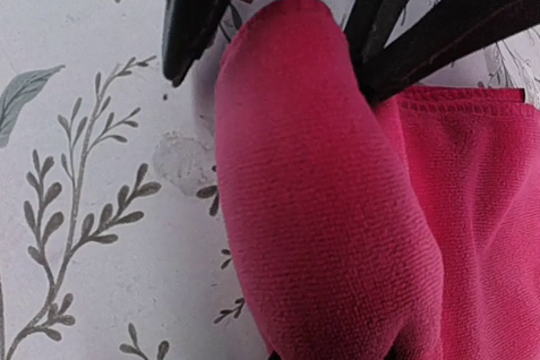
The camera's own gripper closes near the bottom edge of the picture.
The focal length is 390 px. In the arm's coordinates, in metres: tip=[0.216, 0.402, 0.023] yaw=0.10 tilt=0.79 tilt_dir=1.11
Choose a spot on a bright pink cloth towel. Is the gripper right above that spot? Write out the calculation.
Bright pink cloth towel: pixel (425, 225)
Where the gripper would land: (305, 344)
Gap right in the image ≈ 0.009 m
Gap up in the image ≈ 0.034 m
Image right, in the arm's axes = (cos(yaw), sin(yaw)) = (cos(0.10), sin(0.10)) = (0.995, 0.100)
Image up, in the arm's axes = (-sin(yaw), cos(yaw)) = (-0.100, 0.995)
Move = gap right · image right + gap up · image up = 0.009 · (0.995, 0.100) + 0.034 · (-0.100, 0.995) = (0.006, 0.035) m
Goal = tip + move = (0.216, 0.402) + (0.006, 0.035) = (0.222, 0.437) m
Length of the move = √(0.006² + 0.035²) = 0.036 m
Lined up (within 0.02 m)? 0.036 ≥ 0.02, so no
